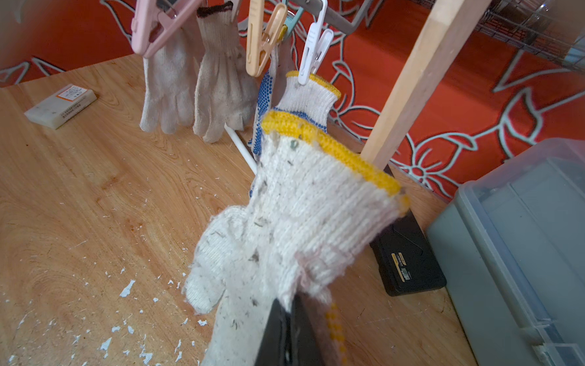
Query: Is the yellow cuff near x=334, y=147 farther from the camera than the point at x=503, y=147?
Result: No
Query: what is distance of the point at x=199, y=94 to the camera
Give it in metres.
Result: 0.315 m
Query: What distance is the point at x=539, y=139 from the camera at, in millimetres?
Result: 346 mm
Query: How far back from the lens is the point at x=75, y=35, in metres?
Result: 0.504 m
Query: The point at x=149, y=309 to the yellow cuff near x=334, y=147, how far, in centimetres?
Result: 29.7 cm
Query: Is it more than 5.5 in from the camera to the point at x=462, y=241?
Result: Yes
